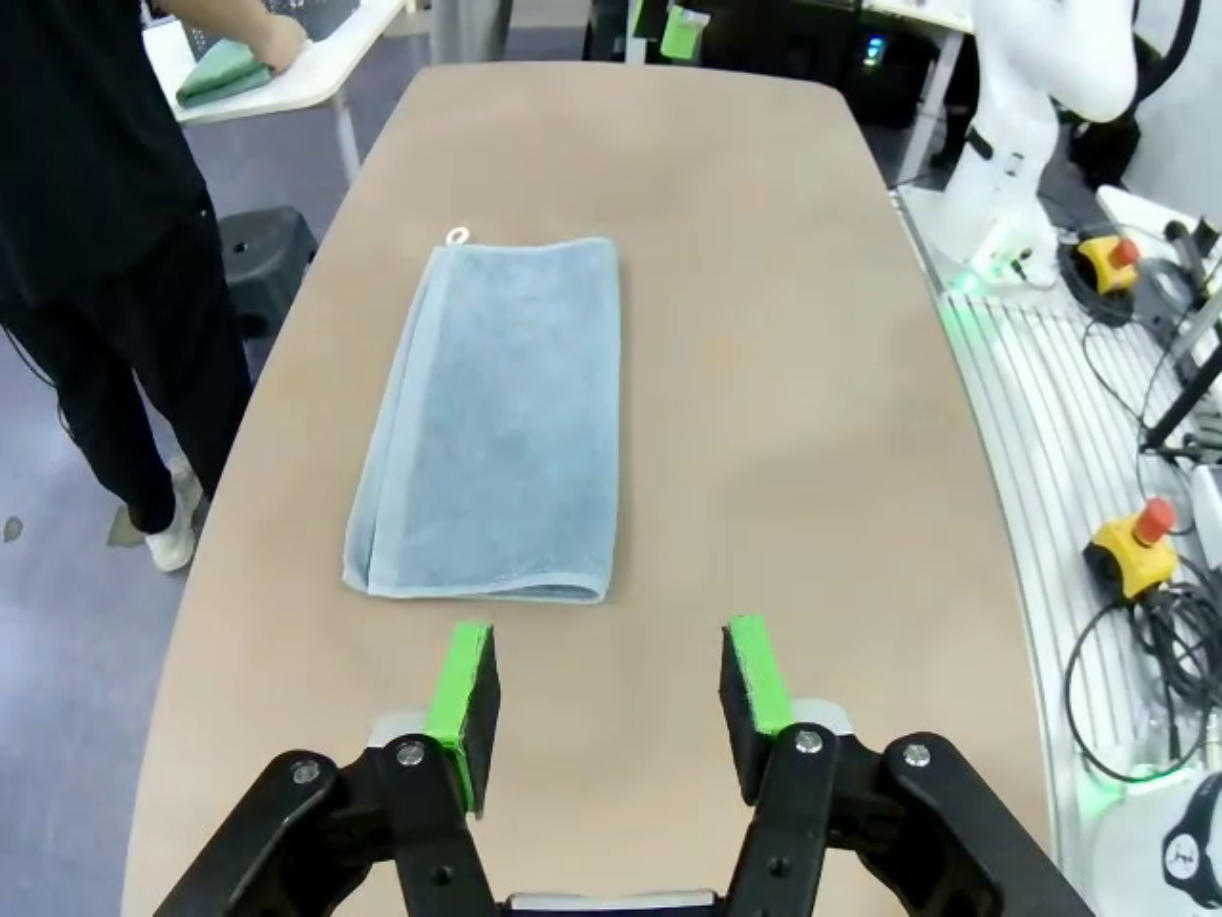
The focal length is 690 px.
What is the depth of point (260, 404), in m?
0.513
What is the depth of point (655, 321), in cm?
56.9
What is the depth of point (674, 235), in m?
0.634
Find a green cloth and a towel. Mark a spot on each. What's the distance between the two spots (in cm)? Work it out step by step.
Green cloth: pixel (226, 71), depth: about 82.1 cm
Towel: pixel (489, 478), depth: about 47.8 cm
Offset in the image plane: about 79.7 cm
Depth offset = 82.1 - 47.8 = 34.3 cm
Distance = sqrt(offset in the image plane^2 + depth offset^2) = sqrt(79.7^2 + 34.3^2) = 86.8 cm
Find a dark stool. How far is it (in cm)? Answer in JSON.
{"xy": [270, 243], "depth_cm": 134.5}
